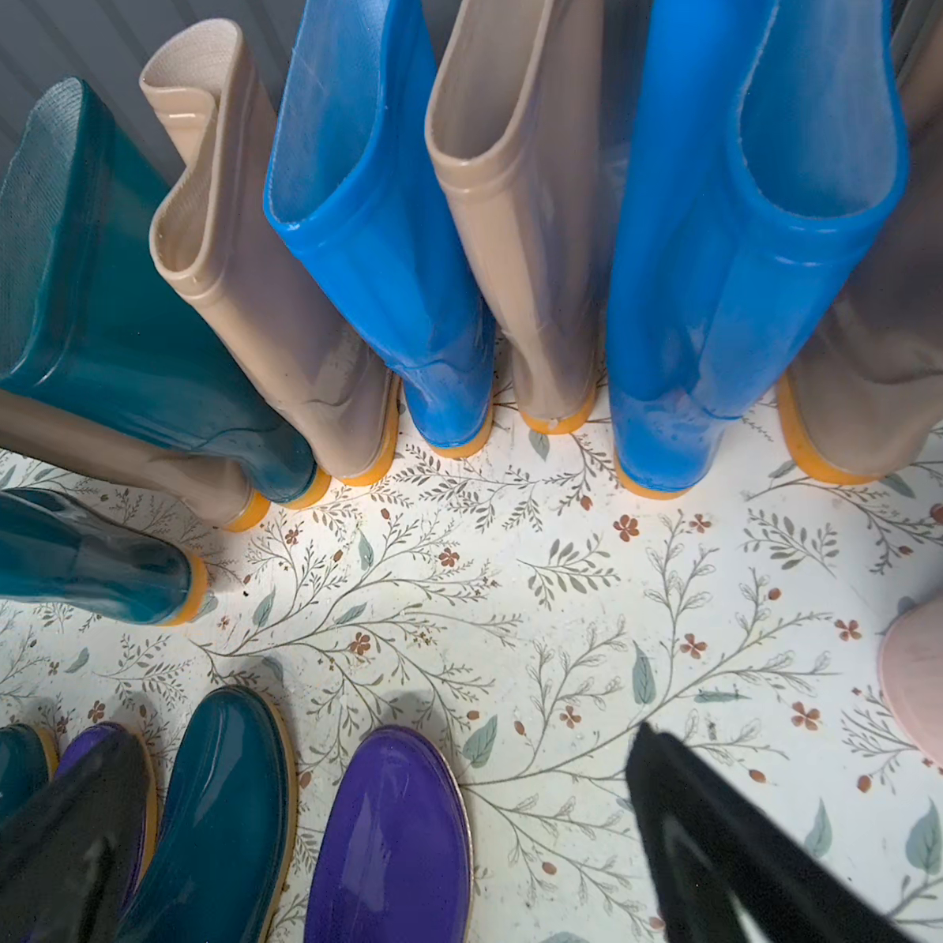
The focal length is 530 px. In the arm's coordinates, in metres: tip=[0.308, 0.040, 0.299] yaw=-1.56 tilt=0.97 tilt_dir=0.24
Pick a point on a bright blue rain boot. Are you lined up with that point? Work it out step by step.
Bright blue rain boot: pixel (768, 155)
Spot straight below the gripper: (536, 753)
Gap right in the image ≈ 0.100 m
Gap up in the image ≈ 0.140 m
Image right, in the arm's axes = (cos(yaw), sin(yaw)) = (cos(-1.56), sin(-1.56)) = (0.011, -1.000)
Image up, in the arm's axes = (-sin(yaw), cos(yaw)) = (1.000, 0.011)
Move = gap right × image right + gap up × image up = 0.100 × (0.011, -1.000) + 0.140 × (1.000, 0.011) = (0.141, -0.098) m
New position = tip + move = (0.308, 0.040) + (0.141, -0.098) = (0.449, -0.058) m
Length of the move = √(0.141² + (-0.098)²) = 0.172 m
Lined up (within 0.02 m)? 0.172 ≥ 0.02, so no
